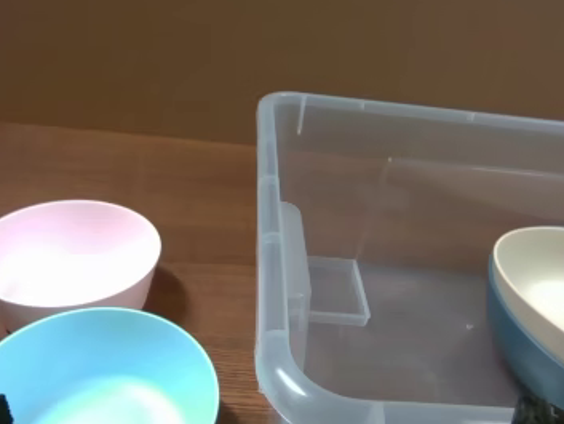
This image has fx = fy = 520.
Input: Now determine: pixel <318, 330> or pixel <449, 53>, which is farther from the camera?
Output: Pixel <449, 53>.
Input: Now determine: pixel <294, 143> or pixel <219, 152>, which is farther from the camera?
Output: Pixel <219, 152>.
Input: Now determine: pixel <258, 367> or pixel <545, 69>, which is farther from the camera?
Output: Pixel <545, 69>.
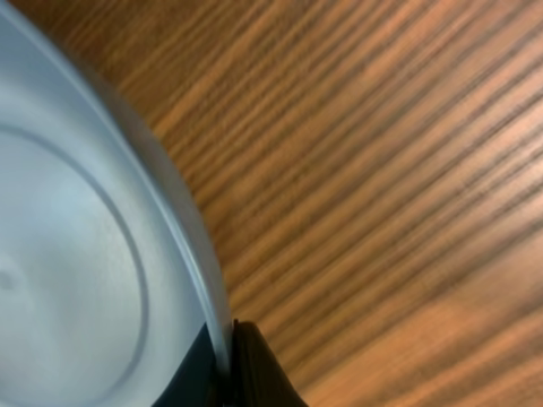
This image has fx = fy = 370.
Input: Now determine: pixel <7, 44> or pixel <481, 380>, which is farther from the camera?
Output: Pixel <481, 380>.
